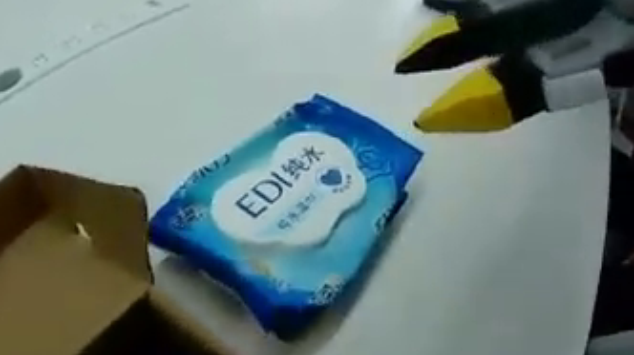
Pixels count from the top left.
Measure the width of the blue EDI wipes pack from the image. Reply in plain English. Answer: For the blue EDI wipes pack, the width is 11.2 cm.
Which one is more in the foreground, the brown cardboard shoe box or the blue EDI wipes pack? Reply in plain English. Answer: Of the brown cardboard shoe box and the blue EDI wipes pack, the camera is closer to the brown cardboard shoe box.
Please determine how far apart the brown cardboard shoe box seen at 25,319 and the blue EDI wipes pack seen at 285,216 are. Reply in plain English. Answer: The direct distance between the brown cardboard shoe box seen at 25,319 and the blue EDI wipes pack seen at 285,216 works out to 15.6 cm.
